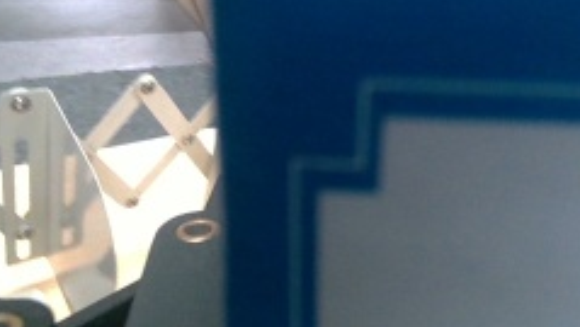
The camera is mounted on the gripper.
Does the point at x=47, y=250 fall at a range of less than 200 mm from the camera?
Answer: No
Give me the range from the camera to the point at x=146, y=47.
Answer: Looks like 174.6 cm.
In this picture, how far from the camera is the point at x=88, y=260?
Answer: That's 29.4 cm.
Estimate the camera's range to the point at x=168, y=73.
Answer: Depth: 166.7 cm.
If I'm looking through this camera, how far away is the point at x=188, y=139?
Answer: About 36.6 cm from the camera.
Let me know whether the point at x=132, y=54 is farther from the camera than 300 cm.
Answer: No
